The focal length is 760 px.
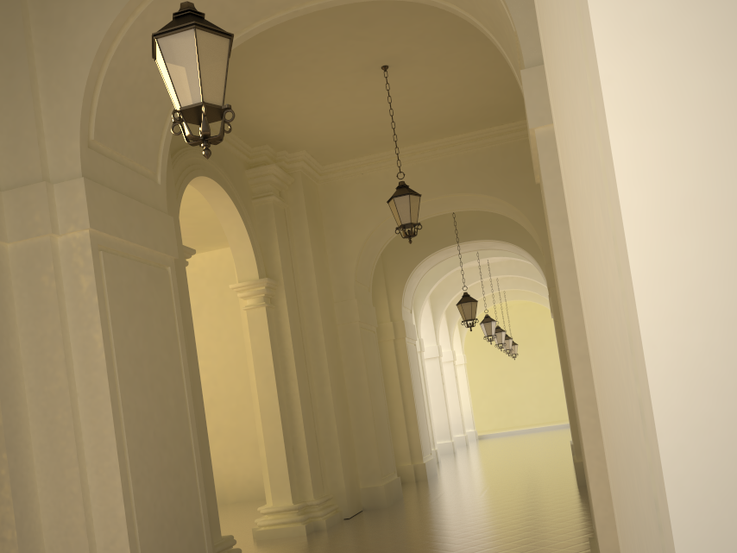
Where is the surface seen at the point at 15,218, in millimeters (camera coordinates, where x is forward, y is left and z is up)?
(6324, 2882, 460)

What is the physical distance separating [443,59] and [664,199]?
35.4ft

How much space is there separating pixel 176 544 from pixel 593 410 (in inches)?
151

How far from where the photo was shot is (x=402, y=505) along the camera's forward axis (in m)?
13.8

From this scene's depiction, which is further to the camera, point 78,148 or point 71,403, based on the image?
point 78,148

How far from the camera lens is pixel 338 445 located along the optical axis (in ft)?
43.2

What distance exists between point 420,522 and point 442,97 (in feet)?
22.1

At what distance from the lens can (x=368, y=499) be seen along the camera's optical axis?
13.8 meters

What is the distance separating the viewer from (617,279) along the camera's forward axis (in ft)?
3.46

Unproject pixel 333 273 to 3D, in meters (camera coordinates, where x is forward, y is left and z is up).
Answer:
(14.70, 0.67, 0.05)

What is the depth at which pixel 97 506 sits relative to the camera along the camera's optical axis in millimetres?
5940

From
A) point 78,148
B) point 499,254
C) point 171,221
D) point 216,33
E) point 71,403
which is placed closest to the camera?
point 216,33

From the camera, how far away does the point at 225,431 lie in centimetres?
1957

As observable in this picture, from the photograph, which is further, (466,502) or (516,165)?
(516,165)

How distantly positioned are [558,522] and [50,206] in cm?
717

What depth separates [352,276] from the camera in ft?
47.9

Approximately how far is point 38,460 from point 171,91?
3.37 meters

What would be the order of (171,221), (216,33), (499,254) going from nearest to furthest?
(216,33) < (171,221) < (499,254)

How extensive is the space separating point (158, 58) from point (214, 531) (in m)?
6.12

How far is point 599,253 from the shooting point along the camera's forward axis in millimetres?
1306

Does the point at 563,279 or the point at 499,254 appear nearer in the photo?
the point at 563,279

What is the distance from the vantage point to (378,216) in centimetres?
1465

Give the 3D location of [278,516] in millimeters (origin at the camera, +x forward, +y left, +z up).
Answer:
(12022, 1486, -3926)
